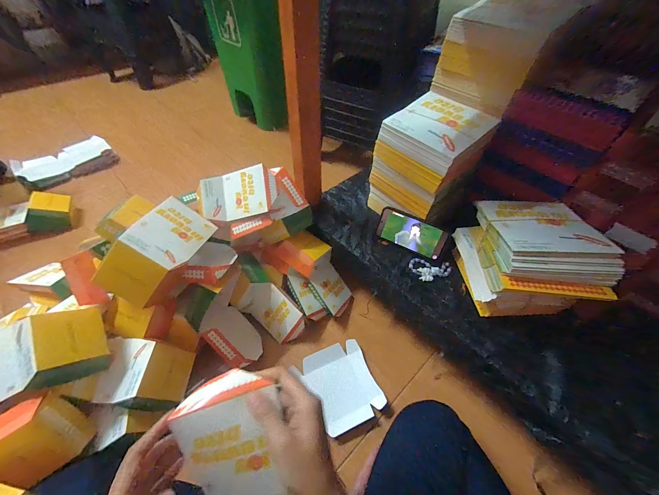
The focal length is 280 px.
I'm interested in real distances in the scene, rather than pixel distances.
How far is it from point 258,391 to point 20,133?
193.4 cm

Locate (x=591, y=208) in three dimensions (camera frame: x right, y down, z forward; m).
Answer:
(0.517, -0.078, 0.549)

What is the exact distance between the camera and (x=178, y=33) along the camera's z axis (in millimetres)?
1684

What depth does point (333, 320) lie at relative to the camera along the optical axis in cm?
69.6

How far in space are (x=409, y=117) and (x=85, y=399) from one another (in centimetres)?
79.3

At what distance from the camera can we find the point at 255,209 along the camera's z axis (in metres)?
0.604

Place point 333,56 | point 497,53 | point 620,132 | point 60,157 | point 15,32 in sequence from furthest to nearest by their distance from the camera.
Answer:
point 15,32 → point 60,157 → point 333,56 → point 497,53 → point 620,132

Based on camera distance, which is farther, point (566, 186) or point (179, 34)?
point (179, 34)

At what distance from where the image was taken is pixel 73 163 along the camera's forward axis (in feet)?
3.470

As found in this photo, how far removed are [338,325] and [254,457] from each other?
41.8 centimetres

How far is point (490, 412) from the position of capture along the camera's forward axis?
1.808ft

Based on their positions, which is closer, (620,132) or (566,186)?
(620,132)

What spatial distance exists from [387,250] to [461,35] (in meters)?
0.453

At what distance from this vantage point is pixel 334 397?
1.937ft

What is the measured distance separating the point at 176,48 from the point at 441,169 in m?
1.942

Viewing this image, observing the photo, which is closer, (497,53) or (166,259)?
(166,259)

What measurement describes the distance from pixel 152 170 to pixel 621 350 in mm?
1508

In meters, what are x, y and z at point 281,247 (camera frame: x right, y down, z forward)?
(-0.117, 0.001, 0.680)

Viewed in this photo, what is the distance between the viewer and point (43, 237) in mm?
878

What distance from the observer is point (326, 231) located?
0.690 meters

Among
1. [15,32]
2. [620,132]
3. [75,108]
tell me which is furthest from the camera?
[15,32]

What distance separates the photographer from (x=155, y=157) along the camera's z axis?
1.160m

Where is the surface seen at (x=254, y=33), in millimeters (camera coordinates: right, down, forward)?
(-293, -839, 1092)
